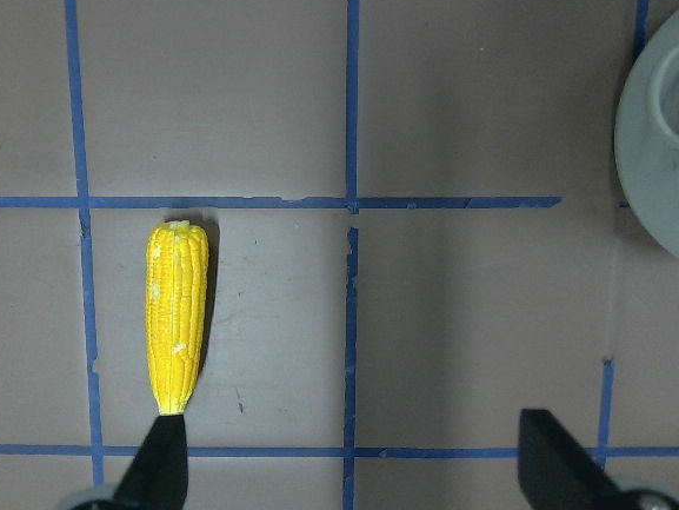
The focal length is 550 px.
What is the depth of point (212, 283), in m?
0.495
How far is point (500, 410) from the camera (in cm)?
51.1
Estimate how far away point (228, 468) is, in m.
0.521
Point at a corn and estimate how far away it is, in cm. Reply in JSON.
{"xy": [178, 244], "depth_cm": 44.4}
